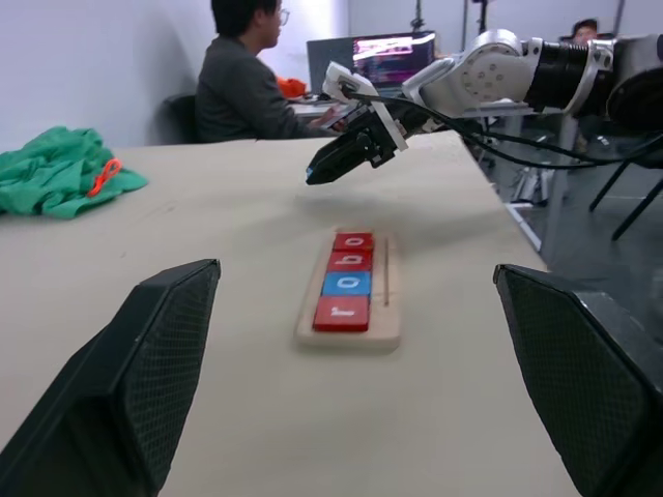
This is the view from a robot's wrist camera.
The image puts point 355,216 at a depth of 16 in.
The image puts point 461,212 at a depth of 16 in.
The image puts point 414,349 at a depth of 9 in.
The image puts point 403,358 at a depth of 9 in.
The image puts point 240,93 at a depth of 40 in.
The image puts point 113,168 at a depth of 22 in.
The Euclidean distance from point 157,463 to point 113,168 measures 22 in.
